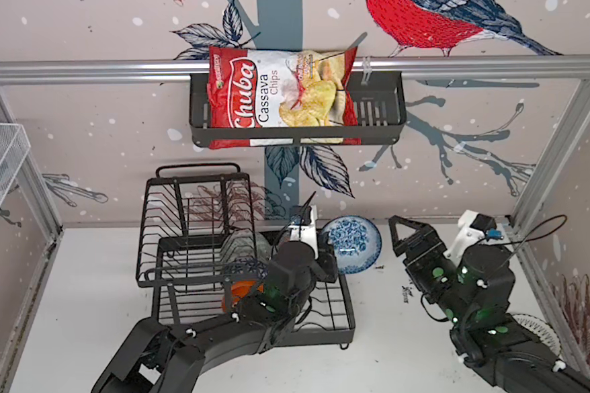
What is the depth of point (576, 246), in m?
1.099
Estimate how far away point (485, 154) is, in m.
1.156
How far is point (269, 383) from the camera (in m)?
0.959
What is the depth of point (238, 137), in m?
0.923
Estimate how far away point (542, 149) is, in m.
1.132
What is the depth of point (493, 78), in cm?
101.4
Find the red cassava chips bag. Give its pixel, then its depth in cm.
(246, 88), 90.6 cm
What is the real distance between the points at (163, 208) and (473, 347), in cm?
59.2
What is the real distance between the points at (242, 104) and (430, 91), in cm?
41.4
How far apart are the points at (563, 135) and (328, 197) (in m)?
0.538
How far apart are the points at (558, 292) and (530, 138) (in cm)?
36.2
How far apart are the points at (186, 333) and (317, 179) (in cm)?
73.0
